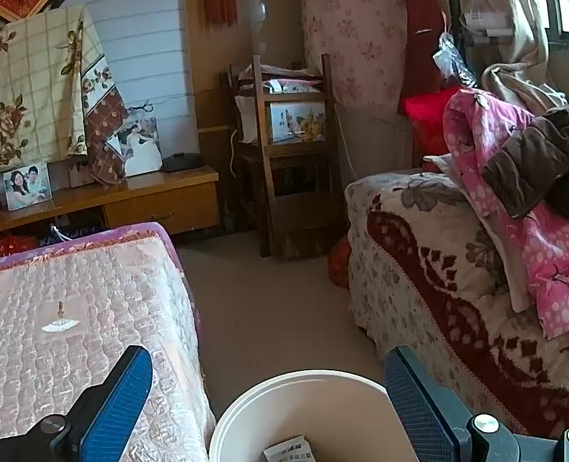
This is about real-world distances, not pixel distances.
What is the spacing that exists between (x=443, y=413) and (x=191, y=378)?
1.350 ft

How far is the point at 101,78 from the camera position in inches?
53.99

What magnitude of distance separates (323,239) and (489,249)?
3.396 feet

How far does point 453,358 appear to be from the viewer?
594mm

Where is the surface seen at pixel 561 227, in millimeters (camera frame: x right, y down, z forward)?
(468, -17, 462)

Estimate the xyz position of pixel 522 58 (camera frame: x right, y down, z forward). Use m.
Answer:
(0.959, -0.709, 1.052)

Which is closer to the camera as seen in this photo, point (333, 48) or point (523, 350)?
point (523, 350)

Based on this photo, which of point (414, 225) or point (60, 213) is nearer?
point (414, 225)

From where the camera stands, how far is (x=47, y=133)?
1.377m

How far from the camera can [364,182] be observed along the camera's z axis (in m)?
0.927

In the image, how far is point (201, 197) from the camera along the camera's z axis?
1.593m

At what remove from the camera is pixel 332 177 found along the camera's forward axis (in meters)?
1.602

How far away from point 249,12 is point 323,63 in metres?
0.629

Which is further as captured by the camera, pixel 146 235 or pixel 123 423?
pixel 146 235

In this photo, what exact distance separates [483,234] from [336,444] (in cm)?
47.6

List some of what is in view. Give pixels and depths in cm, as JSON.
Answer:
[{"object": "pink bucket", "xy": [232, 431], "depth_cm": 40.7}, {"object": "sofa", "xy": [461, 288], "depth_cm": 58.7}, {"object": "table", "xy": [123, 311], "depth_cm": 50.1}]

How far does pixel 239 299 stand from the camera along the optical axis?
4.413 ft

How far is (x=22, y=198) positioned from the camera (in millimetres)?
1374
